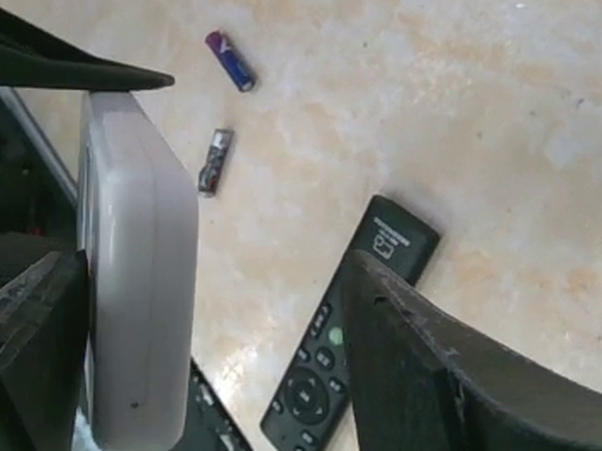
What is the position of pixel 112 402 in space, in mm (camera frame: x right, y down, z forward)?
(-32, 29, 122)

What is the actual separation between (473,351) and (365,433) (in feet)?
0.121

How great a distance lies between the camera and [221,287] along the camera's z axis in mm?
449

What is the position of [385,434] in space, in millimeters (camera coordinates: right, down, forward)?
(12, 30, 110)

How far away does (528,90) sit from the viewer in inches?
12.72

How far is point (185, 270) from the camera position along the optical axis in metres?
0.122

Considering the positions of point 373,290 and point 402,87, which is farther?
point 402,87

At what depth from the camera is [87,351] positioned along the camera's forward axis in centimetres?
13.4

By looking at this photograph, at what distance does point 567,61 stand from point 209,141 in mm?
216

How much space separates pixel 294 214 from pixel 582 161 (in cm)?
15.6

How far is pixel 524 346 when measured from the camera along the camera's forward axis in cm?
33.4

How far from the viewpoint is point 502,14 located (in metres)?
0.327

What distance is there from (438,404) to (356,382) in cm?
4.9

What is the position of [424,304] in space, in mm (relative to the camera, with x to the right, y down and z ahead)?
(18, 12, 115)

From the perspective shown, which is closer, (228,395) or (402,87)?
(402,87)

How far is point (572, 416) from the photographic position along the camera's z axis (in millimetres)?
74

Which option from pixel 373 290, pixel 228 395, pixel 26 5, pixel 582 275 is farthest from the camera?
pixel 26 5

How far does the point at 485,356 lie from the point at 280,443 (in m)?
0.333

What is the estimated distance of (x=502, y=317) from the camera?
13.35 inches

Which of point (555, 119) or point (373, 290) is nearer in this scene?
point (373, 290)

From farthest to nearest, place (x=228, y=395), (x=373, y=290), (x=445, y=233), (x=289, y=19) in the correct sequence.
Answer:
(x=228, y=395) → (x=289, y=19) → (x=445, y=233) → (x=373, y=290)

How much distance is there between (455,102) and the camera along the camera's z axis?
1.133 feet

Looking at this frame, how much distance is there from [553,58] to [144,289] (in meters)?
0.250
